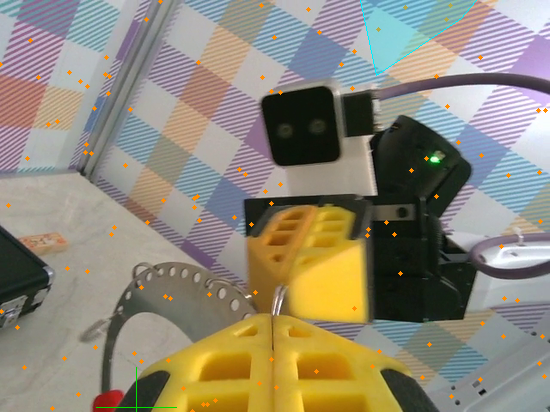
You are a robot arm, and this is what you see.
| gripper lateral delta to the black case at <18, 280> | 10 inches to the left. |
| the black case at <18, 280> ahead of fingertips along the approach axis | 8 inches. |
